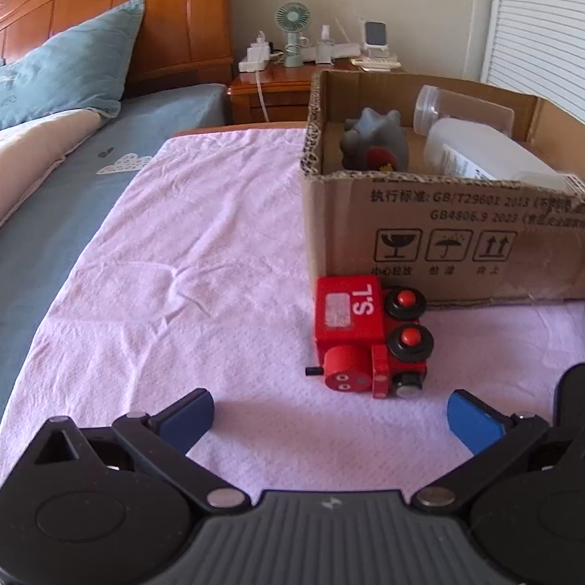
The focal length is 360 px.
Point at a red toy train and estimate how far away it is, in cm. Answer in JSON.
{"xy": [371, 341], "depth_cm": 14.3}
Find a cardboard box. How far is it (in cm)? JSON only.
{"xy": [520, 242], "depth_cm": 15.3}
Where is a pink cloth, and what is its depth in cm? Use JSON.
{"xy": [186, 292], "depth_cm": 19.5}
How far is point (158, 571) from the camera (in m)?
0.039
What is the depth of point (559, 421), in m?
0.131
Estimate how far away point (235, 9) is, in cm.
79.8
